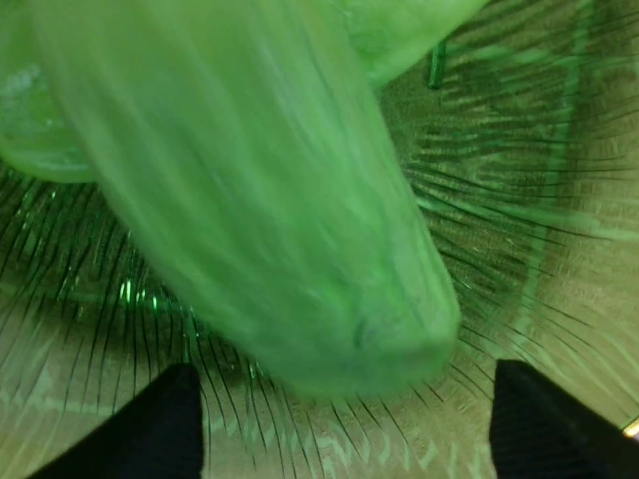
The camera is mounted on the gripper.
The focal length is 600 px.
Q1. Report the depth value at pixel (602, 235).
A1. Somewhere near 5.9 inches.

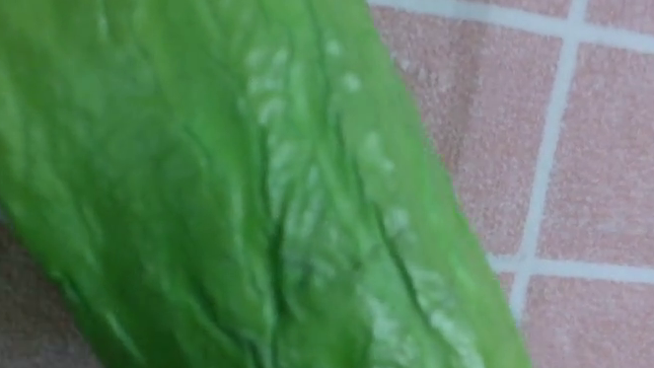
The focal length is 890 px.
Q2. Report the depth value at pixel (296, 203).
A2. Somewhere near 3.5 inches.

